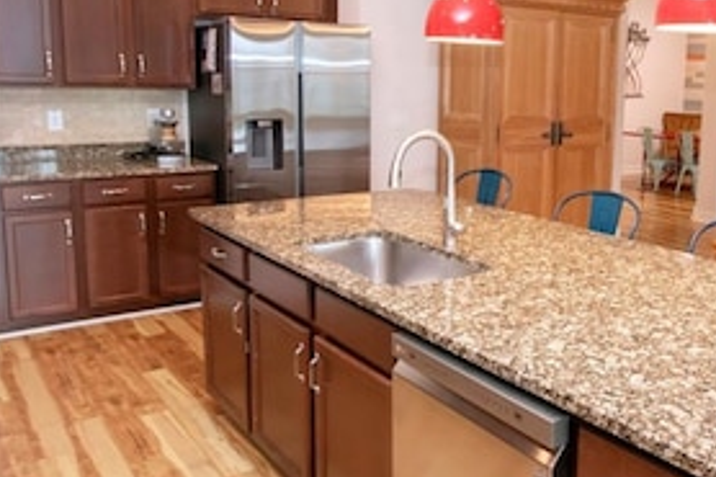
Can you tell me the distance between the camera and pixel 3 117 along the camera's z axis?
15.2ft

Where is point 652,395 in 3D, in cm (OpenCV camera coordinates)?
(54, 29, 131)

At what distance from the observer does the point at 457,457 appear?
1.70 metres

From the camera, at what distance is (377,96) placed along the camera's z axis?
4.87 metres

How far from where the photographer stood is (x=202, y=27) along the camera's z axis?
177 inches

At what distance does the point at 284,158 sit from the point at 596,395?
11.1ft

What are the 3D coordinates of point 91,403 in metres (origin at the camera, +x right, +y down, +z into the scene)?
(-1.09, 0.69, 3.56)

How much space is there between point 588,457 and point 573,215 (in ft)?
12.5

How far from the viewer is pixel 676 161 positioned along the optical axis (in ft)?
28.8

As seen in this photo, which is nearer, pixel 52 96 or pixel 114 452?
pixel 114 452

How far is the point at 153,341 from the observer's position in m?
4.27

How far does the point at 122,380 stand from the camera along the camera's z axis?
3.79m

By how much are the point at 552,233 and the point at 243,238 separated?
110cm

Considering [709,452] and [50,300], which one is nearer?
[709,452]

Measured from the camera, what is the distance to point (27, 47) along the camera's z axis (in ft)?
14.1

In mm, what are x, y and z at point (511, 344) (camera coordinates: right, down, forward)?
(339, 226, 1592)

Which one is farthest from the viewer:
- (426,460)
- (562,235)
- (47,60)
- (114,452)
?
(47,60)

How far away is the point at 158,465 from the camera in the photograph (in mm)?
3036

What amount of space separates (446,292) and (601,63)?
3566 mm

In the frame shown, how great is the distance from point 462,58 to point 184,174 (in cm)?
184

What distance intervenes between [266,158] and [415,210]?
1.60 m

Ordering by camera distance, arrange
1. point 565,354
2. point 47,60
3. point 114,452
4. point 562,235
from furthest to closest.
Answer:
point 47,60 > point 114,452 > point 562,235 > point 565,354

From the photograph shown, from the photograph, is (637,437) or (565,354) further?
(565,354)
